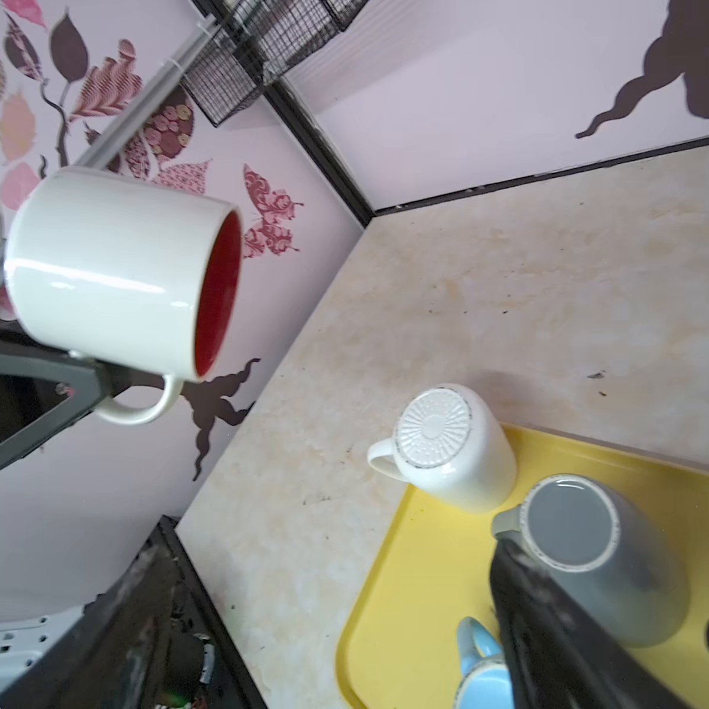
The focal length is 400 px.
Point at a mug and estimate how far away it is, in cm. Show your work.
Location: (446, 451)
Edges: (398, 418), (516, 472)
Apparent size = √((516 - 398)² + (472 - 418)²) = 130 px
Actual size ≈ 11.2 cm
Distance from the camera = focal length · actual size / apparent size = 400 · 11.2 / 130 = 34.5 cm
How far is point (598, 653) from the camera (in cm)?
6.4
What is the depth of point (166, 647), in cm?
9.9
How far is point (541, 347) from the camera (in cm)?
42.9
